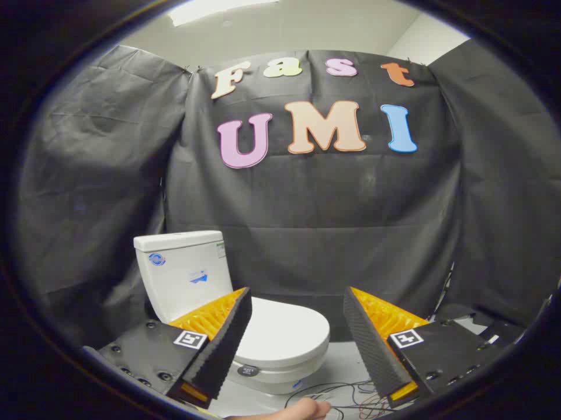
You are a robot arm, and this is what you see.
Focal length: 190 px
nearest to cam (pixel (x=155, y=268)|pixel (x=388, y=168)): Pixel (x=155, y=268)
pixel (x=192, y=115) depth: 104 centimeters
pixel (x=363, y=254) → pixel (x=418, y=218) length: 35 centimeters
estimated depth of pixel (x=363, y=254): 81 centimeters
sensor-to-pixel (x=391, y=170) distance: 78 centimeters
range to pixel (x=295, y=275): 87 centimeters
